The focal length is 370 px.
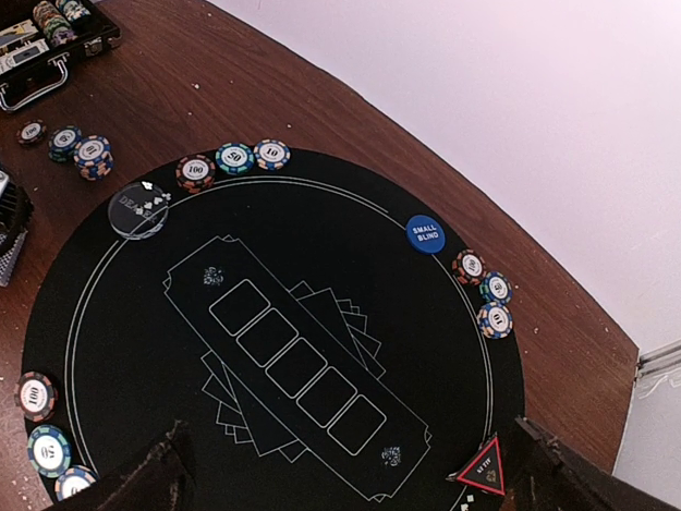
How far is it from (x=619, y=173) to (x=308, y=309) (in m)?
0.385

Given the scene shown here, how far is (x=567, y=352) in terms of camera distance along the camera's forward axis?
0.395 meters

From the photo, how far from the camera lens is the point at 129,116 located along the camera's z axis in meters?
0.370

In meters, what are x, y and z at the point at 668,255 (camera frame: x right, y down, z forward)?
(0.425, 0.001, 0.347)

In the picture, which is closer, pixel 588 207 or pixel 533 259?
pixel 588 207

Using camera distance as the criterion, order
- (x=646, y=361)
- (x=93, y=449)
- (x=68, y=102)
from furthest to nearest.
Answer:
(x=646, y=361)
(x=68, y=102)
(x=93, y=449)

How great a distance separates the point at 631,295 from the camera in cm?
41.8

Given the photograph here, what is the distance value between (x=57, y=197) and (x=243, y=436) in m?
0.294

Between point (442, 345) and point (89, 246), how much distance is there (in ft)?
1.149

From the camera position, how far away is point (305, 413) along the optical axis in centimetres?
28.2

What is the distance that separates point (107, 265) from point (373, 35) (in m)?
0.420

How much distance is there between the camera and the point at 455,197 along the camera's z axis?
45.6 centimetres

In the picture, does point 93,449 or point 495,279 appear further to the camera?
point 495,279

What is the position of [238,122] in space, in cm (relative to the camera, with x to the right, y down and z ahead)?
(-12.2, -15.8, 41.0)

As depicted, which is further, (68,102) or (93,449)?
(68,102)

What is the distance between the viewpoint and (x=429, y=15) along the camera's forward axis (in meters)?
0.370

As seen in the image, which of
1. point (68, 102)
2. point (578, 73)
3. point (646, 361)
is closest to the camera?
point (578, 73)

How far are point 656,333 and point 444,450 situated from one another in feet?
1.366

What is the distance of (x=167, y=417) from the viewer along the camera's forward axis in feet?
0.811

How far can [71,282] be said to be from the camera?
0.267 m

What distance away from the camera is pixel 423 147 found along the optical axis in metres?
0.485

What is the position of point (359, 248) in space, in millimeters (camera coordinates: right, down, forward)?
(19, -7, 372)

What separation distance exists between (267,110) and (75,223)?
262 millimetres
